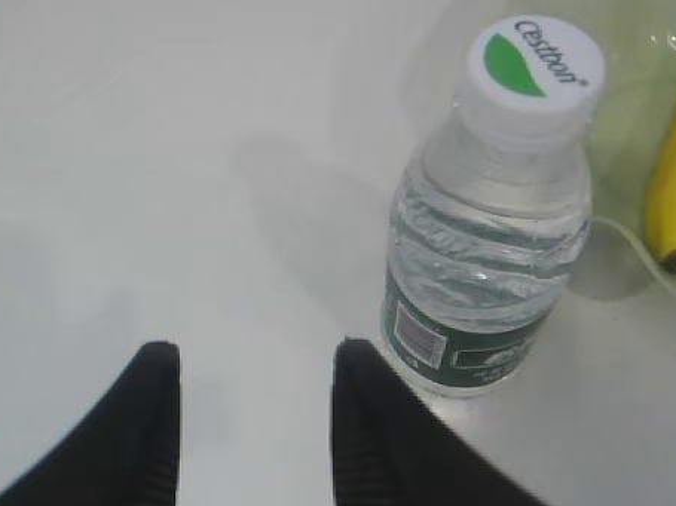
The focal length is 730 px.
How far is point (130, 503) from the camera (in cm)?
7.5
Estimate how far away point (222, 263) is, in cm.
35.4
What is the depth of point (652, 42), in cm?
39.2
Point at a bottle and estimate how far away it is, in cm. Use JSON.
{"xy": [489, 217], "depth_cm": 20.3}
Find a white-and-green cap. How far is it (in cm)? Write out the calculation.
Location: (532, 83)
Opposite edges: (512, 149), (551, 18)
Span in the image = sqrt((551 - 512)**2 + (149 - 18)**2) = 137 px
Real span ~ 3.3 cm
Distance from the camera = focal length * real span / span in the image = 730 * 3.3 / 137 = 17.6 cm
